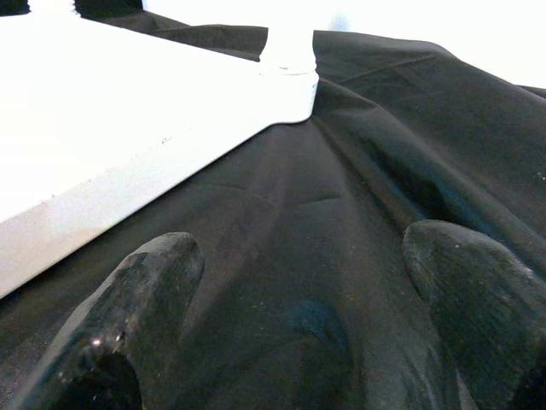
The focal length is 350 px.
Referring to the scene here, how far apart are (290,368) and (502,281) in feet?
0.27

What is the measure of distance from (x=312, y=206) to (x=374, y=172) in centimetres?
6.0

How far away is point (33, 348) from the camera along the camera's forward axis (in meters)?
0.12

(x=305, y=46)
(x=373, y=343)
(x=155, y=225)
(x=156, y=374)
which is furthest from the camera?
(x=305, y=46)

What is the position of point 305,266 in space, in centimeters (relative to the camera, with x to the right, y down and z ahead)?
(1.5, 3.0, 15.9)

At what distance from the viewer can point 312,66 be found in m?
0.27

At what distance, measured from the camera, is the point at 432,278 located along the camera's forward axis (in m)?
0.09

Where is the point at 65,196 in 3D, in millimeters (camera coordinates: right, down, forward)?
(-88, -2, 146)

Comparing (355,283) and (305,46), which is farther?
(305,46)

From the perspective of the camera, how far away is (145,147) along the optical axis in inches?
7.22

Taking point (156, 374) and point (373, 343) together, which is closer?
point (156, 374)

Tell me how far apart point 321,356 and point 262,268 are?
0.04 meters

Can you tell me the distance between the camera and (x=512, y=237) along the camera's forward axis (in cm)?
16.9

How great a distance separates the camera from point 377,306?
143mm

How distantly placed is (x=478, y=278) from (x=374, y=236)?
4.33 inches

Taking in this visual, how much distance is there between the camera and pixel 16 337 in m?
0.13

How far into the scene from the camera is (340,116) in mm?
300

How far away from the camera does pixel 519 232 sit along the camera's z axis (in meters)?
0.17

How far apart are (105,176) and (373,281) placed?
131 millimetres

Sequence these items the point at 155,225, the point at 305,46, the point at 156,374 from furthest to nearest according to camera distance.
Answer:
1. the point at 305,46
2. the point at 155,225
3. the point at 156,374

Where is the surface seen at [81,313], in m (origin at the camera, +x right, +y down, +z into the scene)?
(-0.035, 0.020, 0.063)

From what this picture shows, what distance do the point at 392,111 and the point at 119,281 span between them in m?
0.28

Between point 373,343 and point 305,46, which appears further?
point 305,46
